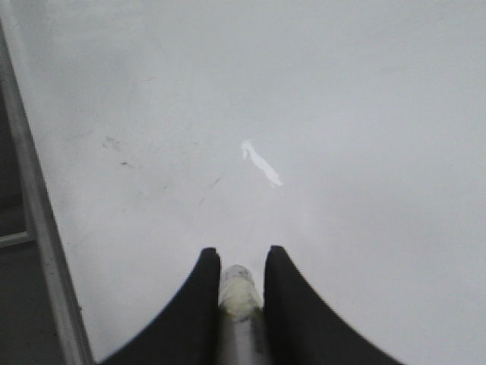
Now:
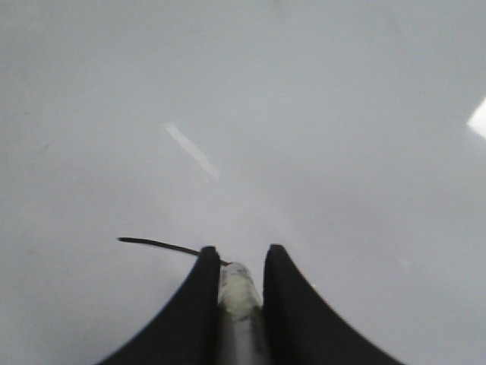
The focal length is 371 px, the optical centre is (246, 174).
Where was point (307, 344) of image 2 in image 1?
on the gripper
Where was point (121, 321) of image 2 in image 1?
out of view
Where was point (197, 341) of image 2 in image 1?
on the gripper
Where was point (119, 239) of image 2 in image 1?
hidden
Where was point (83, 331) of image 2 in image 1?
out of view
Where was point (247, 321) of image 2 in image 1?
on the gripper
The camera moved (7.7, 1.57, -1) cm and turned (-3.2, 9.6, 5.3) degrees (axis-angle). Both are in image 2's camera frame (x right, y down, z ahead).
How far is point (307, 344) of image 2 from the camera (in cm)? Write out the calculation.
Match in image 1: it moves with the camera, so can't triangulate
Depth by eye: about 6.7 cm
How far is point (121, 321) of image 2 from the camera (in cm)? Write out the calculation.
Match in image 1: out of view, so can't triangulate
Depth by eye: about 20.6 cm
